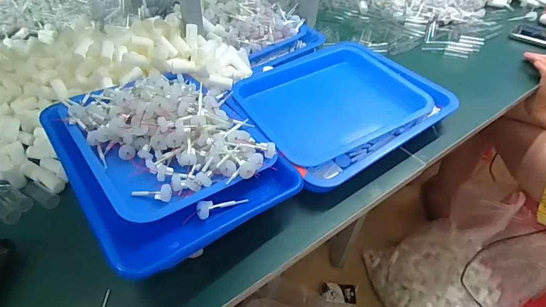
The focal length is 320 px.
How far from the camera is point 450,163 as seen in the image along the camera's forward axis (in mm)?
1178

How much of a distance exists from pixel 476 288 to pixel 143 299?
0.979 m

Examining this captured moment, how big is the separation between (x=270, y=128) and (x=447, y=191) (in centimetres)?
83.4

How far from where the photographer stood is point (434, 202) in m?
1.261

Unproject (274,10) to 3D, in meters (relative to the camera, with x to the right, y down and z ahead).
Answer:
(0.000, -0.326, 0.749)

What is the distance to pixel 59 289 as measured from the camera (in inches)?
13.84

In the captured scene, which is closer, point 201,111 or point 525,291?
point 201,111

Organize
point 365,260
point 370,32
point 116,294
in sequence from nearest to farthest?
point 116,294 → point 370,32 → point 365,260

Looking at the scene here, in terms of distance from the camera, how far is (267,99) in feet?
2.080

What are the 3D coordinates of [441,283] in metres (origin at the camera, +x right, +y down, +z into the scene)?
(0.484, 0.378, 0.999)

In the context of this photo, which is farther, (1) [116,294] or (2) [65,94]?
(2) [65,94]

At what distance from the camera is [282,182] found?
1.441 ft

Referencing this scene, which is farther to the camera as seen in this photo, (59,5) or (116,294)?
(59,5)

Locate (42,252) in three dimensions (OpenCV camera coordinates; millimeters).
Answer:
(-285, 122, 371)

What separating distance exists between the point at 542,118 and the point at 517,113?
4.1 cm

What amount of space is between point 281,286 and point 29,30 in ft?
3.099

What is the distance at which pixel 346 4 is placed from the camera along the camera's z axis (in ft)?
3.075

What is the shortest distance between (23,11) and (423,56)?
1.006m

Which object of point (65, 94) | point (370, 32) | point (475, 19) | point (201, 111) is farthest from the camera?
point (475, 19)

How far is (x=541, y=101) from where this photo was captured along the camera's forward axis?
0.721 metres

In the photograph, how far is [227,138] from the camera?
437mm

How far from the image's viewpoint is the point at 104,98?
482mm

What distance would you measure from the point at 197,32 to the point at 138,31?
10.9 centimetres
